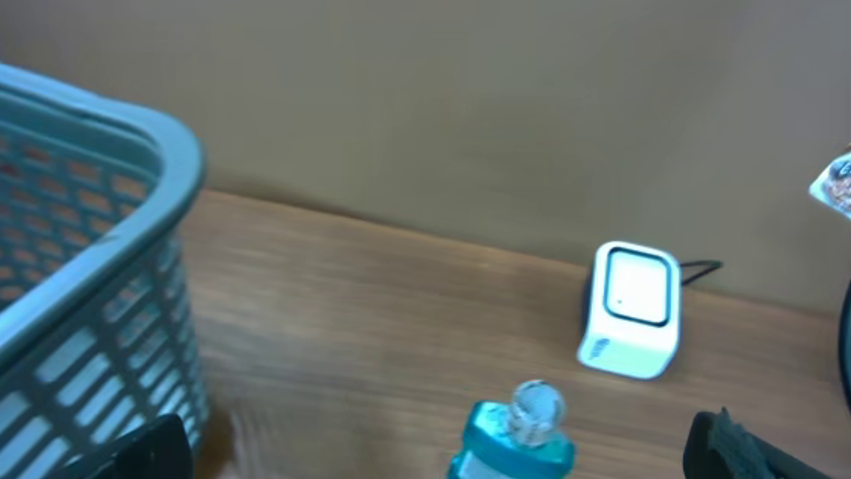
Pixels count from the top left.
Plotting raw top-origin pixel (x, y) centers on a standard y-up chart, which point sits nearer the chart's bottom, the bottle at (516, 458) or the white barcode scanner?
The white barcode scanner
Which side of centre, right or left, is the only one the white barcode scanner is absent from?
Left
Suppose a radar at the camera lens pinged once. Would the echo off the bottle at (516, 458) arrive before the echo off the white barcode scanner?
Yes
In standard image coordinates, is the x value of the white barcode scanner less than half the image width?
No
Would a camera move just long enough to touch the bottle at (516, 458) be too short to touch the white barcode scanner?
Yes
